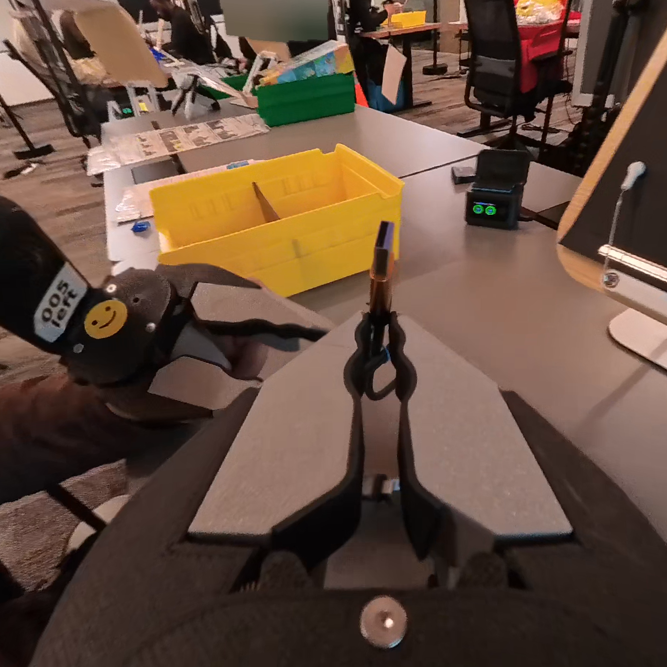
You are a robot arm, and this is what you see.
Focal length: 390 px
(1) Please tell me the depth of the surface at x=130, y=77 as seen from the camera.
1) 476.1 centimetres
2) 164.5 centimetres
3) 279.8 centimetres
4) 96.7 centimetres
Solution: 2
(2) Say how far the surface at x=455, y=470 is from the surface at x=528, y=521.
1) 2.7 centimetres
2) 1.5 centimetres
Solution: 2
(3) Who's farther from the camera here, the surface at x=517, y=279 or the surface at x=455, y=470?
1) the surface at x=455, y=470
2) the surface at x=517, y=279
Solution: 2
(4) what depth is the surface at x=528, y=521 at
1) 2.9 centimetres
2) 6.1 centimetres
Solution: 2
